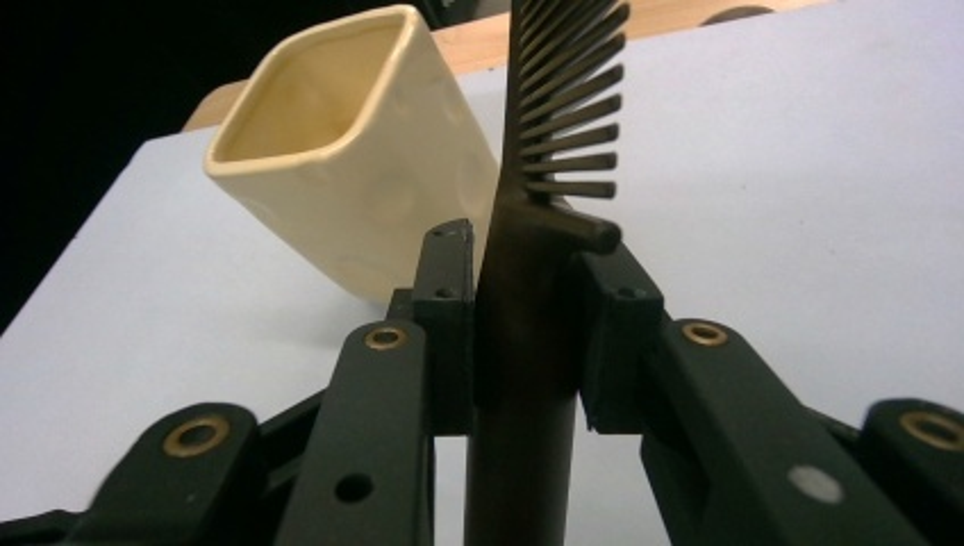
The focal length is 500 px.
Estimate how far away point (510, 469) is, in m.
0.093
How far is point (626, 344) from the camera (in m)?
0.079
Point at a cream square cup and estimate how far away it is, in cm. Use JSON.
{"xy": [348, 153], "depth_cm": 15.9}
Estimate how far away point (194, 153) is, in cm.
45.4
